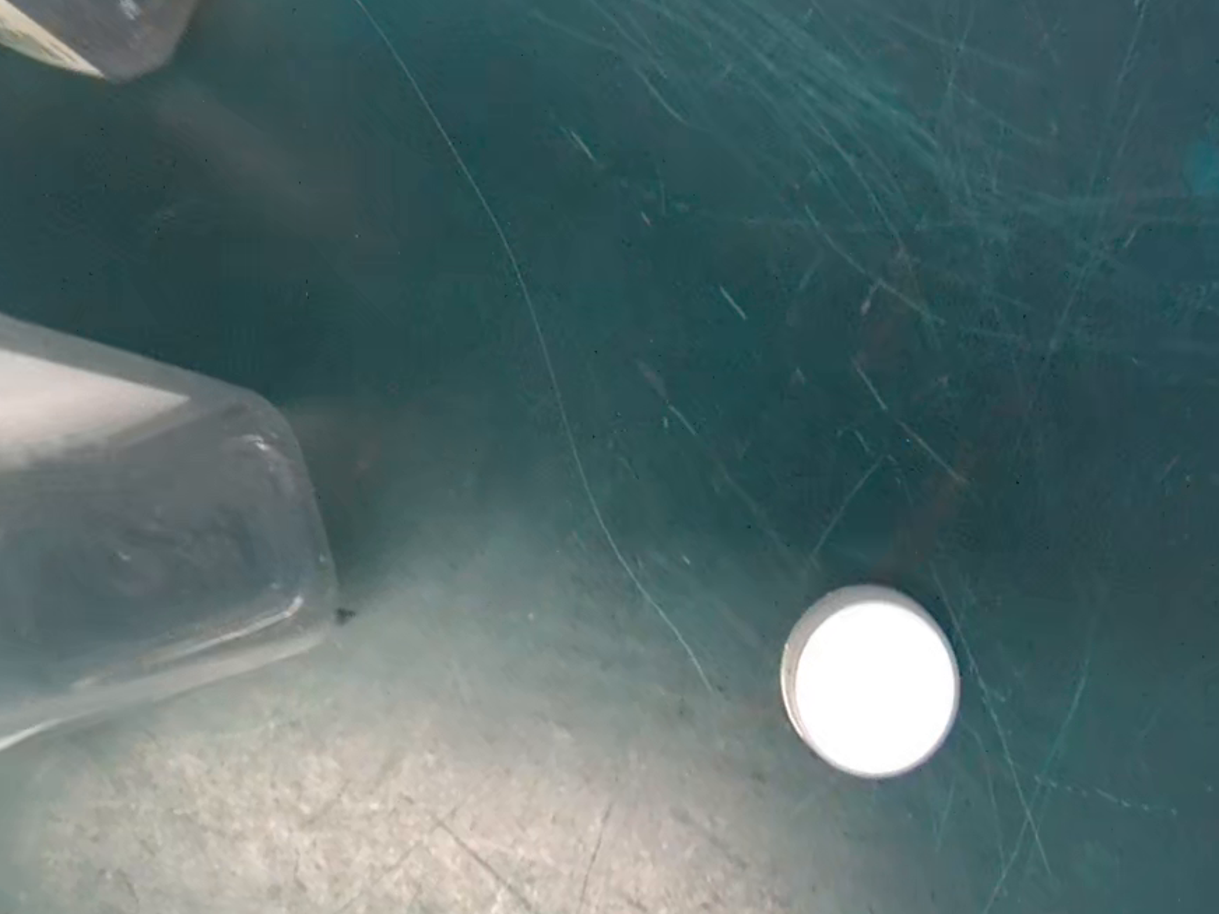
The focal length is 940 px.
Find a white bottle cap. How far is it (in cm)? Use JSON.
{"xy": [867, 670], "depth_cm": 22.0}
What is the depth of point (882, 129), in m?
0.235
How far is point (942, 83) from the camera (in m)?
0.235
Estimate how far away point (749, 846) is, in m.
0.229
